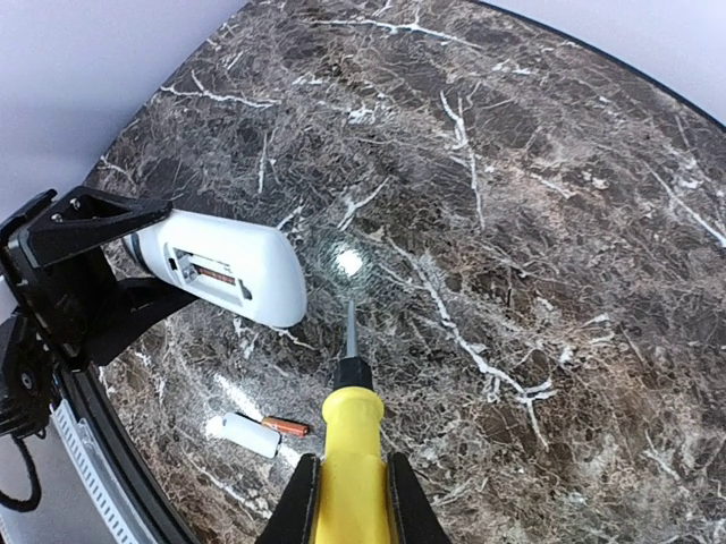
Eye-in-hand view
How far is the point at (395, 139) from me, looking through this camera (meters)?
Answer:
Maybe 0.387 m.
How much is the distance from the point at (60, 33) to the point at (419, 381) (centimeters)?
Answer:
Roughly 70.6 cm in a straight line.
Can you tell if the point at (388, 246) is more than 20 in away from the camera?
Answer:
No
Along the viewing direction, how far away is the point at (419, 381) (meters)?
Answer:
The point at (419, 381) sits about 0.311 m away.
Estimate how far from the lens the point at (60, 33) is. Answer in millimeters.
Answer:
Its depth is about 413 mm.
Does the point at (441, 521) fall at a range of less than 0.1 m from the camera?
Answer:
No
